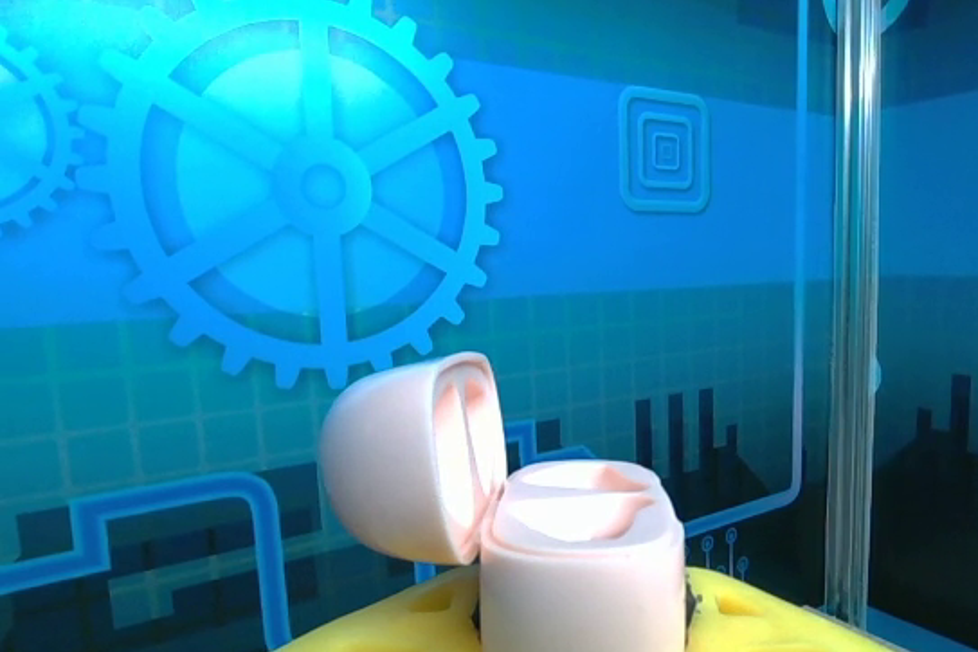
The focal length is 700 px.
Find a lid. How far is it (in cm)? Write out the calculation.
Pixel: (415, 456)
Opposite edges: (398, 370), (433, 563)
Apparent size = sqrt((433 - 398)^2 + (563 - 370)^2) = 196 px
True size ≈ 2.0 cm
Depth = focal length * true size / apparent size = 700 * 2.0 / 196 = 7.1 cm
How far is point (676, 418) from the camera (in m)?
0.719
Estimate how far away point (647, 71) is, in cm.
65.9
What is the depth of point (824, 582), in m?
0.888
